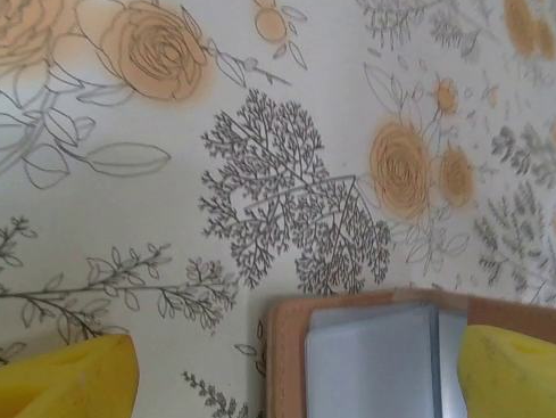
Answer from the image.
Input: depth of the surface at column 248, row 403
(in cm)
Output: 12.5 centimetres
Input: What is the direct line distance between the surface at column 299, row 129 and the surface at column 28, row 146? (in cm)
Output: 8.0 centimetres
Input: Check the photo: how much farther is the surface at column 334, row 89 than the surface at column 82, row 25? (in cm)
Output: 5.3 centimetres
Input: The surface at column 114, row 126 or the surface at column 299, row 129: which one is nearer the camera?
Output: the surface at column 114, row 126
